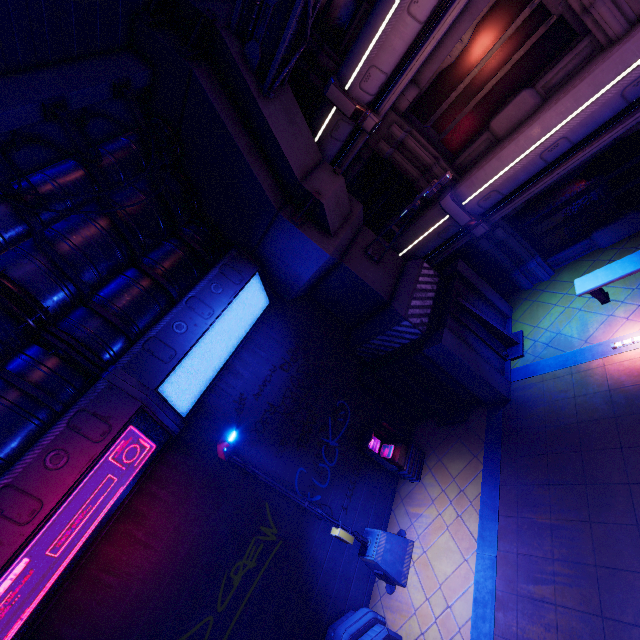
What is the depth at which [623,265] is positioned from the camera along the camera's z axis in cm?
800

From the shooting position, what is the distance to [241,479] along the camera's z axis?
829 cm

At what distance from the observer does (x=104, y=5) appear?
5820 millimetres

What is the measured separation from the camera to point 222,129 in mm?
7344

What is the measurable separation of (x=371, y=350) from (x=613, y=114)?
836 cm

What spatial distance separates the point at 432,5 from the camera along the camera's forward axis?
723 centimetres

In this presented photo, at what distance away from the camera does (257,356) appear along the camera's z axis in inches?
391

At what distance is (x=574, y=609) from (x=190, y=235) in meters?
11.6

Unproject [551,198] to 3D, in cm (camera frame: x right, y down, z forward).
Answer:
(710, -373, 982)

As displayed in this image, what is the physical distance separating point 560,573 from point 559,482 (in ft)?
5.46

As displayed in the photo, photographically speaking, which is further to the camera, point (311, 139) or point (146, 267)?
point (311, 139)

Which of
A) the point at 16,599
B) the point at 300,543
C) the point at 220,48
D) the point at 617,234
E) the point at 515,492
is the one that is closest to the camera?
the point at 16,599

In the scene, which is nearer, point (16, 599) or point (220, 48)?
point (16, 599)

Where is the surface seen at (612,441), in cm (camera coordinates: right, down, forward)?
(593, 246, 649)

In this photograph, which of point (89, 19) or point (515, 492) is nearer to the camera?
point (89, 19)

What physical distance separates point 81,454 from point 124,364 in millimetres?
1856

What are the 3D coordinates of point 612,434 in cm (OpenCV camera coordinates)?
(600, 235, 656)

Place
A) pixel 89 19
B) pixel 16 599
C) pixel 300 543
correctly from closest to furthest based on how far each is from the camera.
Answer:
pixel 16 599 < pixel 89 19 < pixel 300 543

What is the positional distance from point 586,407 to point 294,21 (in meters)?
10.3

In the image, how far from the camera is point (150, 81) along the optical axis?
7.15 meters

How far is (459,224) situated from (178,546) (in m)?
11.4

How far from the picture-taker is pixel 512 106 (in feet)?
27.6

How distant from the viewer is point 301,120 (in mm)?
8555
